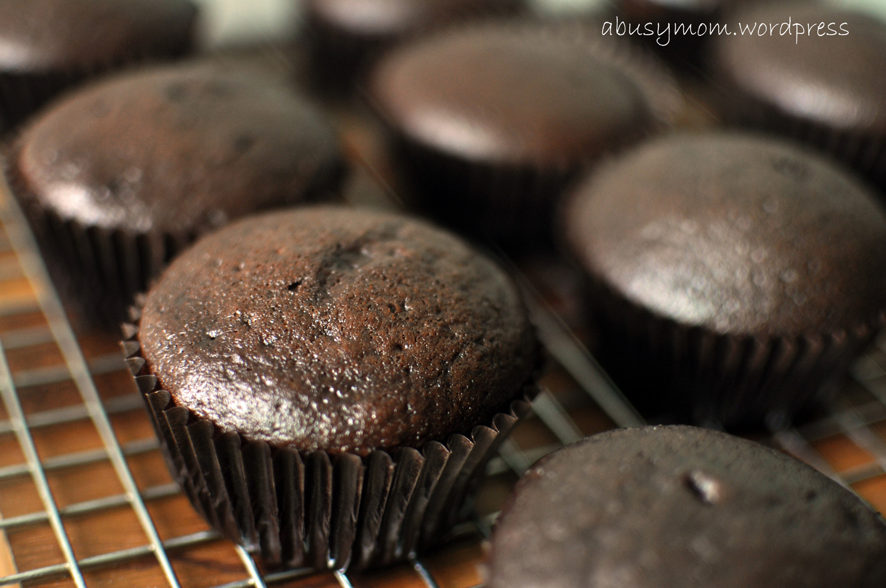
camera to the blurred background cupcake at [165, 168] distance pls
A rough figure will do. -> 25 centimetres
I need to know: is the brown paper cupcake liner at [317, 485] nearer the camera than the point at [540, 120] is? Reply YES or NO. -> YES
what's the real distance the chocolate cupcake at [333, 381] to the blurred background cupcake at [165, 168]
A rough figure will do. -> 7 centimetres
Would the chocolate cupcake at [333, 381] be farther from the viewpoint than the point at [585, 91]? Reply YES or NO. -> NO
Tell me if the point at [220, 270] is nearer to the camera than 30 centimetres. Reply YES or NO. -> YES
